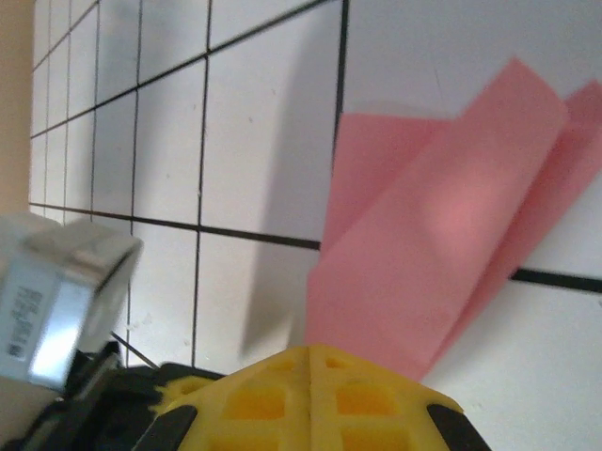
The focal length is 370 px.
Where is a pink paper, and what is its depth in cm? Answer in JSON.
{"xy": [386, 307], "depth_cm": 12.9}
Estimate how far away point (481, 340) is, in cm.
10.7
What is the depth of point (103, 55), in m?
0.34
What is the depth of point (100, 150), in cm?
34.1
